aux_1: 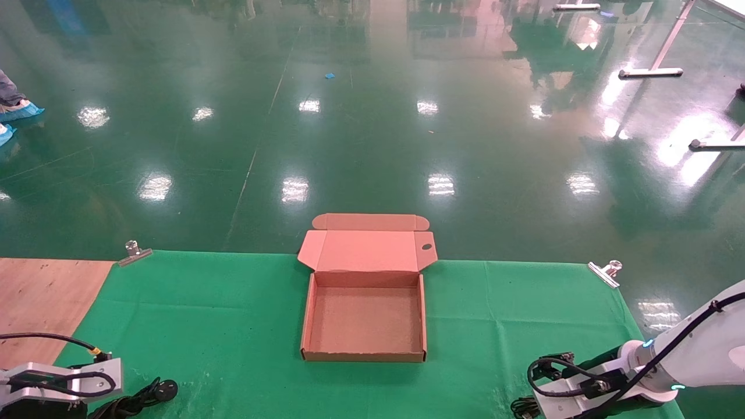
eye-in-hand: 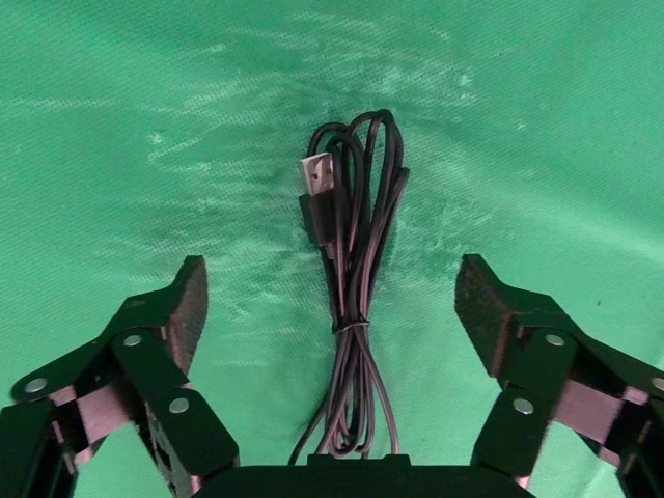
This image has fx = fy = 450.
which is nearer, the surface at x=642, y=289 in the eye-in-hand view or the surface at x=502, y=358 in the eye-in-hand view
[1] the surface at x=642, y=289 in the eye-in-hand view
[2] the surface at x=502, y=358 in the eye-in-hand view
2
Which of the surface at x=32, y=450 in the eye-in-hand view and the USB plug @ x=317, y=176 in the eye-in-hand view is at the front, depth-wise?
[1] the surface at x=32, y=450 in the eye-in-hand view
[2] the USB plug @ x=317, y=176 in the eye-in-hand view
1
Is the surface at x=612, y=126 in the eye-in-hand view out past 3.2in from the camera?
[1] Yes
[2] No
1
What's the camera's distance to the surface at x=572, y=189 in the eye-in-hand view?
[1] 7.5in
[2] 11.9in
1
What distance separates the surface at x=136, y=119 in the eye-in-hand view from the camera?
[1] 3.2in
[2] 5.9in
2
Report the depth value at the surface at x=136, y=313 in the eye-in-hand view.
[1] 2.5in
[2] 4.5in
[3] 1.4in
2
